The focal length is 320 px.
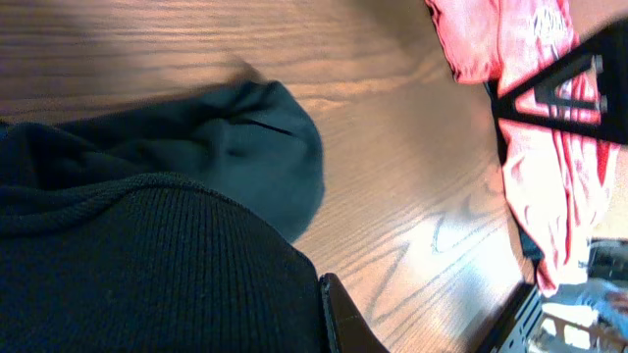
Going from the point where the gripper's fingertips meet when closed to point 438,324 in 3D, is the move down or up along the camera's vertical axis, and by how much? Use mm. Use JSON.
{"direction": "down", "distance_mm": 156}

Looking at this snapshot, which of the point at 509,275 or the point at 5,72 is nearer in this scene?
the point at 5,72

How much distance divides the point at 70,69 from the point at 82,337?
0.212m

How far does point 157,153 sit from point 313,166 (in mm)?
112

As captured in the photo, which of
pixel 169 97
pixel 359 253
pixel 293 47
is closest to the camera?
pixel 169 97

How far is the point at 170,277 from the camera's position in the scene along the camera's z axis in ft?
0.223

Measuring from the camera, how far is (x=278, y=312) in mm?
66

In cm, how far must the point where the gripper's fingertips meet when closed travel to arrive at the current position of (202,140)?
14.5

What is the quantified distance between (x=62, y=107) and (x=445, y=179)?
0.425m

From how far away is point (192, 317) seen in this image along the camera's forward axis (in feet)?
0.203

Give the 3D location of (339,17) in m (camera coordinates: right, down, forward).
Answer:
(0.025, -0.176, 0.349)

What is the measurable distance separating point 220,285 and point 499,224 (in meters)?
0.569

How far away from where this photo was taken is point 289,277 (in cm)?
7.8

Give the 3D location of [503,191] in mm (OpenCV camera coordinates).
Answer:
(324, 25, 547)

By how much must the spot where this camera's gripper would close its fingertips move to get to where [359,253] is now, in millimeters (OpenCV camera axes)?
(47, 47, 243)

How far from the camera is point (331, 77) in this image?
0.335 meters

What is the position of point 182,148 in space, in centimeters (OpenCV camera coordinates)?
(-8.3, -1.8, 19.6)

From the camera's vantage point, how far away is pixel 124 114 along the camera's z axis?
21.8 centimetres

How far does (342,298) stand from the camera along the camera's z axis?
0.075 meters

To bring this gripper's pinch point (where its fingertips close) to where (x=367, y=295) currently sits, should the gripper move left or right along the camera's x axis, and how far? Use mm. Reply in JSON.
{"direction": "right", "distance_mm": 55}

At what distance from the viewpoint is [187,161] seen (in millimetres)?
194

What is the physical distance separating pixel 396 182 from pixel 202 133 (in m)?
0.247

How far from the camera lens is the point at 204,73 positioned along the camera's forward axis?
0.838 ft

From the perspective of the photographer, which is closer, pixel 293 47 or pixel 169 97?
pixel 169 97

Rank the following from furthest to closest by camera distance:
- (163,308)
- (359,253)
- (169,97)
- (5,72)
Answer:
(359,253) > (169,97) > (5,72) > (163,308)

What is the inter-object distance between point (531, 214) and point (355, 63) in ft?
1.446

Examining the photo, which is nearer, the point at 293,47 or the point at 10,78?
the point at 10,78
